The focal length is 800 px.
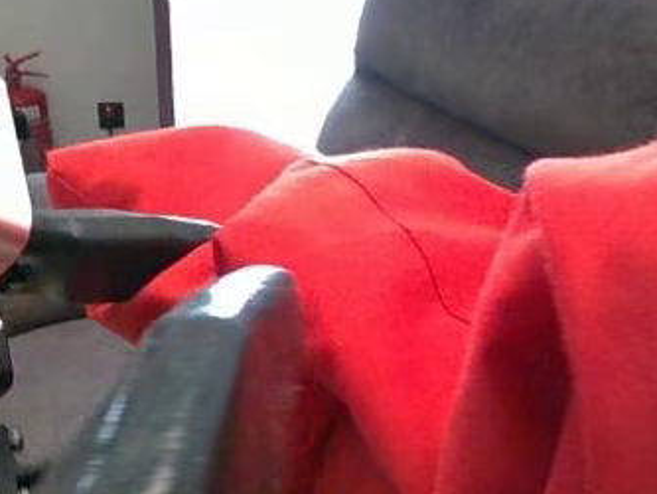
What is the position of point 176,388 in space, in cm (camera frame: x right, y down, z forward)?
(-1.2, 1.2, 6.6)

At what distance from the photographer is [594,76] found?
82.9 cm

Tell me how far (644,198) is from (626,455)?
2.5 centimetres

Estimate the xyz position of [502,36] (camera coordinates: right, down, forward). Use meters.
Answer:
(0.192, -0.232, 0.881)

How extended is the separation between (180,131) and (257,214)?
0.405ft

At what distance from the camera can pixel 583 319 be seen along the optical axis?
0.239ft

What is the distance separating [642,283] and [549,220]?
0.036 feet

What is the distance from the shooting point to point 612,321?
0.236 feet

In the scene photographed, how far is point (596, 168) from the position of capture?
81mm

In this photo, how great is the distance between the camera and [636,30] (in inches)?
32.09

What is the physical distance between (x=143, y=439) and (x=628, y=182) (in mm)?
50

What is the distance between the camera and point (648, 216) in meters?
0.073

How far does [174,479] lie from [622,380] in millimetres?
41

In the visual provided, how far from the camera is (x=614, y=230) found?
0.073m

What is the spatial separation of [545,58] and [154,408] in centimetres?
85.6

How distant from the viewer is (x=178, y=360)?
70 mm

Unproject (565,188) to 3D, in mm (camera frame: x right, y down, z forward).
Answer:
(24, -6, 78)

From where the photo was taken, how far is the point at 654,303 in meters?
0.071
